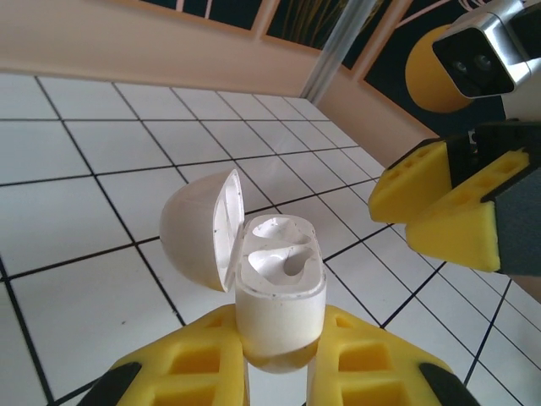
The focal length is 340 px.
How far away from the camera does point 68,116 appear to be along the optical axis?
40.8 centimetres

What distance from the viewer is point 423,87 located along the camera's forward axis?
73.3 cm

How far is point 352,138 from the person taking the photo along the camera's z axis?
86.0 cm

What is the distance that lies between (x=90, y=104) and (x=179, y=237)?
45.5 cm

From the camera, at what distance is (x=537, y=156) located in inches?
5.66

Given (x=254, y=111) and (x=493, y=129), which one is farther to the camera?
(x=254, y=111)

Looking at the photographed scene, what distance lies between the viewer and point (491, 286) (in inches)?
22.30

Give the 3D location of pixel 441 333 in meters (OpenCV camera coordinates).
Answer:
(0.217, 0.162, 0.417)

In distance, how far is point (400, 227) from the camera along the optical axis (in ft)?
1.884

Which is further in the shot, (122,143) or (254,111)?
(254,111)

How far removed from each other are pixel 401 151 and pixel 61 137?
68.5 centimetres

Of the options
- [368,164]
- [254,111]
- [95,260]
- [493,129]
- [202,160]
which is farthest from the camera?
[368,164]

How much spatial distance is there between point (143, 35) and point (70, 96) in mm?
171

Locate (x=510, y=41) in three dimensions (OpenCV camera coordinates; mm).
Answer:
(115, -78, 159)

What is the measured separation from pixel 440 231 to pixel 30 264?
0.947ft

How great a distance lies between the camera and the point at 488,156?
0.665ft

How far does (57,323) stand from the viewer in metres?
0.238

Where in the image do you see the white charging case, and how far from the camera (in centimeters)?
(279, 292), 6.7 centimeters
